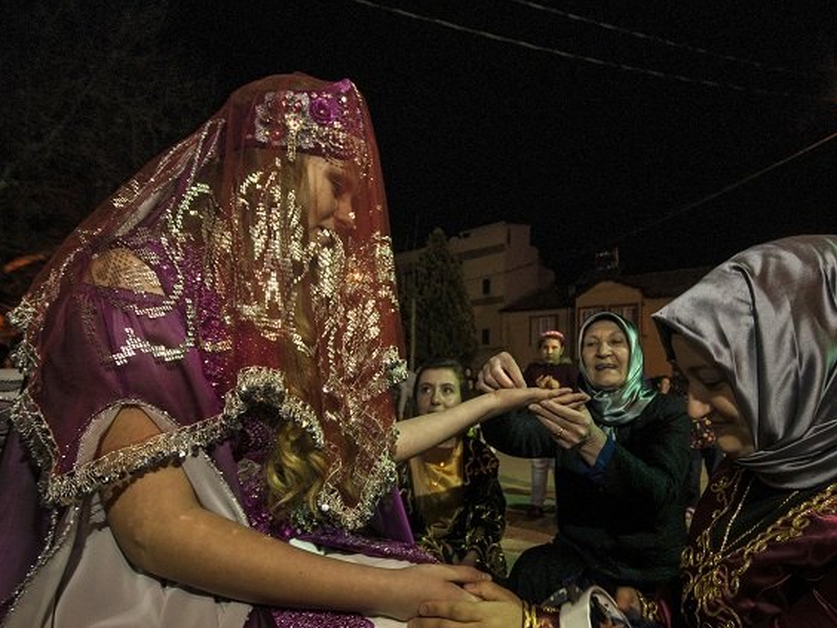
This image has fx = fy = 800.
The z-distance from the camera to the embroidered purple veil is 35 inches.
